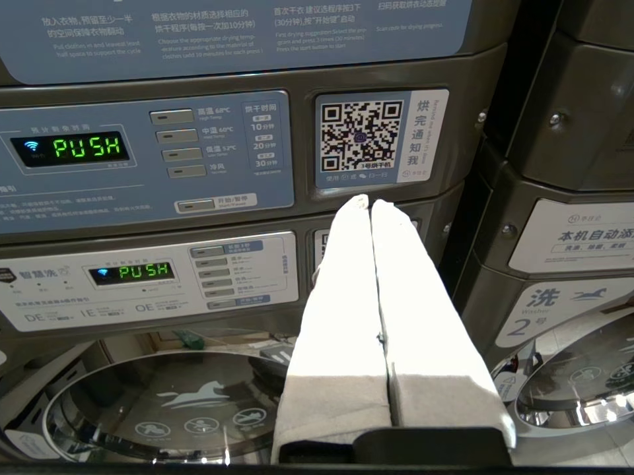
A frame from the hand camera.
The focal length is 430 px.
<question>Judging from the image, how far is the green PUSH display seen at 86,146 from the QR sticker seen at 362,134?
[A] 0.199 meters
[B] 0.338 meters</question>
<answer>A</answer>
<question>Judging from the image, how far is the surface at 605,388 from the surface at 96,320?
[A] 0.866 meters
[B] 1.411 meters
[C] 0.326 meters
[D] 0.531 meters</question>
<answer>A</answer>
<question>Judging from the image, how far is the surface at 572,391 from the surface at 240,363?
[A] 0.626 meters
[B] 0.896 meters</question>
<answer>A</answer>
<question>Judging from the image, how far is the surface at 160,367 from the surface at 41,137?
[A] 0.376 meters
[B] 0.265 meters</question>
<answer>A</answer>
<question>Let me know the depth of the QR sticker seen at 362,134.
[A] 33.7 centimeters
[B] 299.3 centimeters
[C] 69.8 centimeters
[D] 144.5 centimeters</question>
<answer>A</answer>
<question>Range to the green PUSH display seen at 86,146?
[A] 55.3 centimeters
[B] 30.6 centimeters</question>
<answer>B</answer>
